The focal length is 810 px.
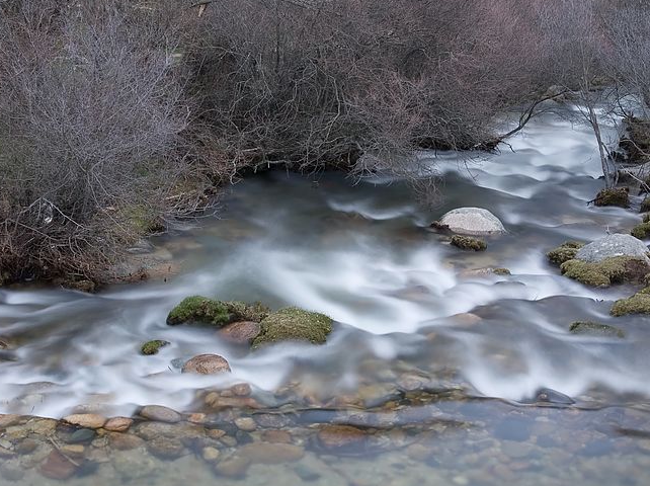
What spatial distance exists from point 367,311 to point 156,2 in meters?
7.37

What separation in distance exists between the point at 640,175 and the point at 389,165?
5.04 m

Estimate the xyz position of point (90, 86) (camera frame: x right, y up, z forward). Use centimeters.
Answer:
(-269, 180, 956)

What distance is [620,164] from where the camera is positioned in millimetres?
16216

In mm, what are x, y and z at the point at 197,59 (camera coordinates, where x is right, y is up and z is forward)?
(-2184, 3165, 14230)

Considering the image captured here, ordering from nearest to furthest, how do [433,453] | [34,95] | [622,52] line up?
1. [433,453]
2. [34,95]
3. [622,52]

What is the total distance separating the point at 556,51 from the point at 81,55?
872 centimetres

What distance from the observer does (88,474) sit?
6.26 metres

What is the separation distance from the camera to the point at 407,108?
13647 millimetres

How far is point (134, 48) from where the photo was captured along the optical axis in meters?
12.1

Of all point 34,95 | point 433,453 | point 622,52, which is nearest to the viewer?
point 433,453

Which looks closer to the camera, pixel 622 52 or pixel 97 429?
pixel 97 429

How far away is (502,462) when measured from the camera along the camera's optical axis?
21.1 ft

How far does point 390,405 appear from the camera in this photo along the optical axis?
7.34m

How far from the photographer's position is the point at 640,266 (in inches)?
406

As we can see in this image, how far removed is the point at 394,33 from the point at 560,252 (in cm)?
503

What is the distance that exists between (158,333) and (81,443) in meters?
2.26

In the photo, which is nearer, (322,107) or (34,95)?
(34,95)

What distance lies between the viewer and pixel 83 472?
629 cm

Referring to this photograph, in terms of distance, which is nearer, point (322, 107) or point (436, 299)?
point (436, 299)

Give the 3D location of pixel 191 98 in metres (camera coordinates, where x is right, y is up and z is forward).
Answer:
(-2.18, 2.37, 13.55)

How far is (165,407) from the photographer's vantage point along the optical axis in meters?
7.22

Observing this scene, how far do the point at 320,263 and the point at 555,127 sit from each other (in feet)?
32.0
